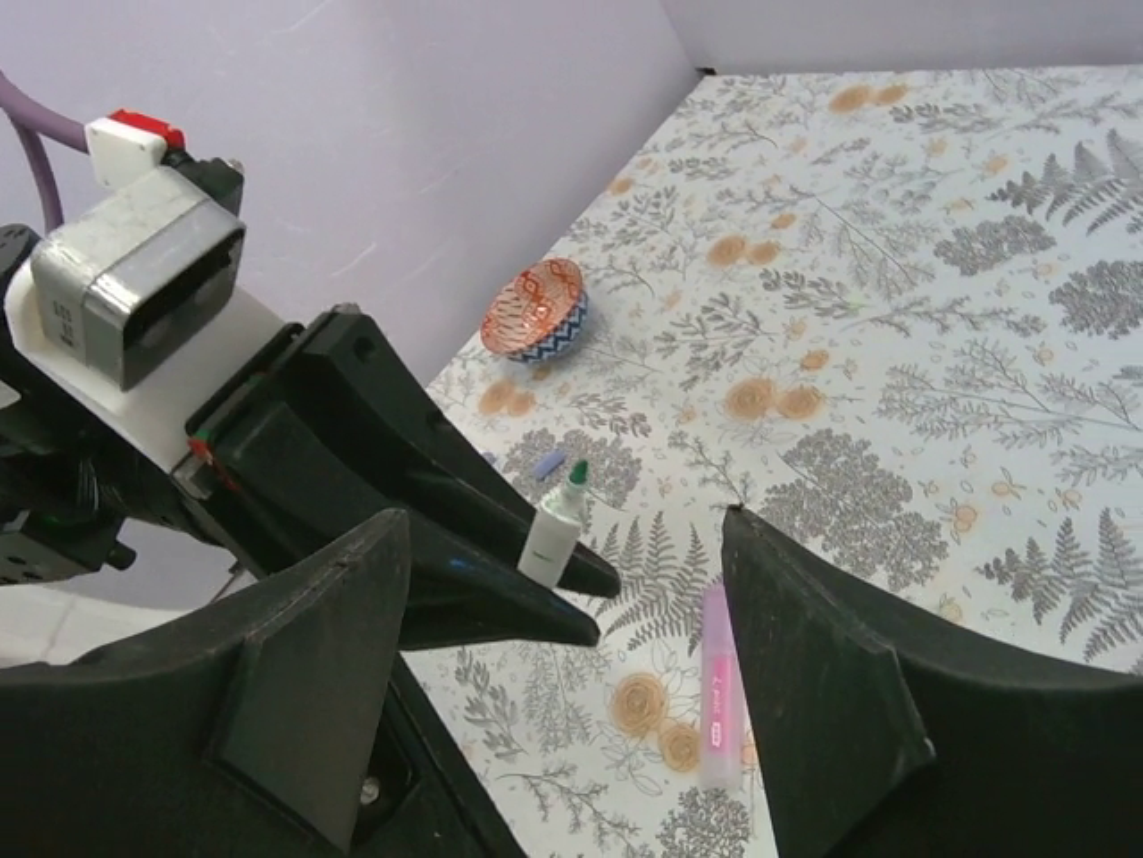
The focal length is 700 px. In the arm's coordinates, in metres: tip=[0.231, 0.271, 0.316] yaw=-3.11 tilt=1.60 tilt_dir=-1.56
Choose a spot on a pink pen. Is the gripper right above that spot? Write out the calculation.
Pink pen: at (720, 760)
Where the gripper would land: (898, 826)
Offset right in the picture ≈ -0.081 m
Offset up in the picture ≈ 0.041 m
Picture right, in the arm's axes = (cos(yaw), sin(yaw)) = (cos(-3.11), sin(-3.11)) = (-1.000, -0.032)
Picture up, in the arm's axes = (-sin(yaw), cos(yaw)) = (0.032, -1.000)
Move = offset right × picture right + offset up × picture up = -0.081 × (-1.000, -0.032) + 0.041 × (0.032, -1.000) = (0.082, -0.038) m
Target = tip + move = (0.231, 0.271) + (0.082, -0.038) = (0.313, 0.233) m
Distance to move = √(0.082² + (-0.038)²) = 0.090 m
Lined up (within 0.02 m)? 0.090 ≥ 0.02, so no
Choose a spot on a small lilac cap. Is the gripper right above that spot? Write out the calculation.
Small lilac cap: at (711, 617)
Where the gripper would land: (898, 826)
Offset right in the picture ≈ -0.073 m
Offset up in the picture ≈ 0.123 m
Picture right, in the arm's axes = (cos(yaw), sin(yaw)) = (cos(-3.11), sin(-3.11)) = (-1.000, -0.032)
Picture up, in the arm's axes = (-sin(yaw), cos(yaw)) = (0.032, -1.000)
Move = offset right × picture right + offset up × picture up = -0.073 × (-1.000, -0.032) + 0.123 × (0.032, -1.000) = (0.077, -0.121) m
Target = tip + move = (0.231, 0.271) + (0.077, -0.121) = (0.308, 0.150) m
Distance to move = √(0.077² + (-0.121)²) = 0.143 m
Lined up (within 0.02 m)? 0.143 ≥ 0.02, so no
